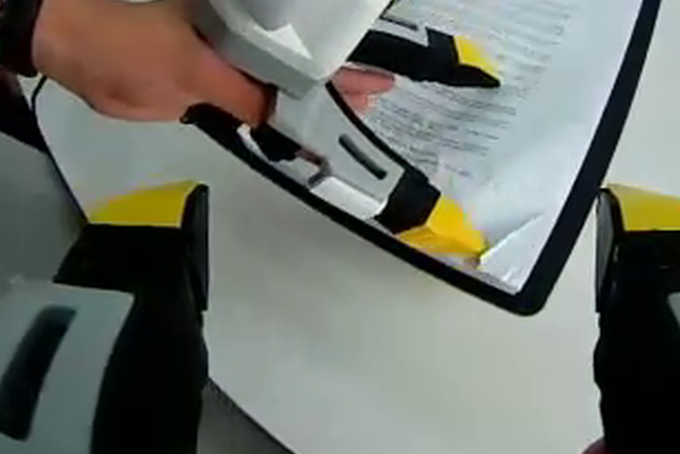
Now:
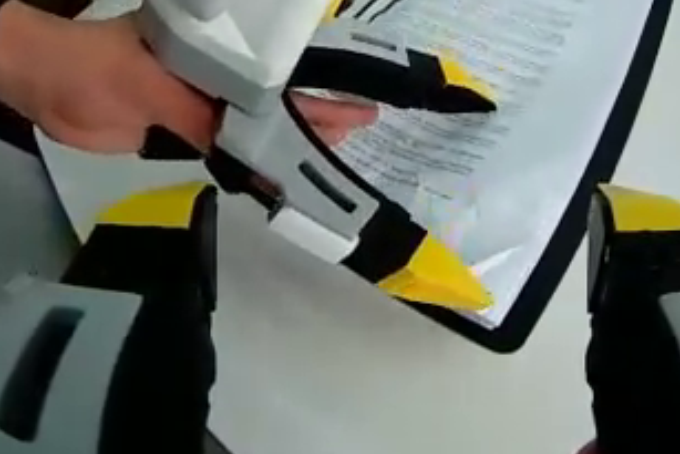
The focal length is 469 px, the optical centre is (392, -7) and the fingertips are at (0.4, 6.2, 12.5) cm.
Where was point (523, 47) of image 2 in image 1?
[527, 37]
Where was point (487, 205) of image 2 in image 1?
[503, 179]
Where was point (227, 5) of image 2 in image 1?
[292, 18]
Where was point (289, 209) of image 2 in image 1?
[328, 176]
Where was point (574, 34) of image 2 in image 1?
[573, 25]
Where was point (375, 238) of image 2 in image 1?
[401, 199]
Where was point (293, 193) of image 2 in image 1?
[333, 163]
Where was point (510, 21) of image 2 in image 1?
[514, 13]
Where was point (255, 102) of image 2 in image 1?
[306, 90]
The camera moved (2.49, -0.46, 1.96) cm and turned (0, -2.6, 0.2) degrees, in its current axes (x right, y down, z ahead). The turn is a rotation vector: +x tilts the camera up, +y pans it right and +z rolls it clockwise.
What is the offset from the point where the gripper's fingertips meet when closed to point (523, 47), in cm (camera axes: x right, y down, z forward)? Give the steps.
Match in image 1: (527, 37)
Lens distortion: small
Corrected for the turn = (527, 37) rotated by (0, 2.6, -0.2) degrees = (551, 37)
Shift in x = 551 − 523 = 28 px
Pixels from centre = 551 − 392 = 159 px
Depth = (focal length × move right − pixels from centre × move ahead) ÷ shift = (469 × 2.49 − 159 × 1.96) ÷ 28 = (1167.81 − 311.64) ÷ 28 = 856.17 ÷ 28 = 30.6 cm
Right of the camera ≈ 8.9 cm
Down from the camera ≈ 3.7 cm
Offset = (right, down, depth) − fingertips = (8.9, 3.7, 30.6) − (0.4, 6.2, 12.5) = (8.5, -2.5, 18.1) cm
Between the fingers? no
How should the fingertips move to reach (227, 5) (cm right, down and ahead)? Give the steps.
Match in image 1: (292, 18)
Lens distortion: small
Corrected for the turn = (292, 18) rotated by (0, 2.6, -0.2) degrees = (314, 18)
Shift in x = 314 − 227 = 87 px
Pixels from centre = 314 − 392 = -78 px
Depth = (focal length × move right − pixels from centre × move ahead) ÷ shift = (469 × 2.49 − (-78) × 1.96) ÷ 87 = (1167.81 − (-152.88)) ÷ 87 = 1320.69 ÷ 87 = 15.2 cm
Right of the camera ≈ -5.6 cm
Down from the camera ≈ 0.4 cm
Offset = (right, down, depth) − fingertips = (-5.6, 0.4, 15.2) − (0.4, 6.2, 12.5) = (-6.0, -5.8, 2.7) cm
Between the fingers? no
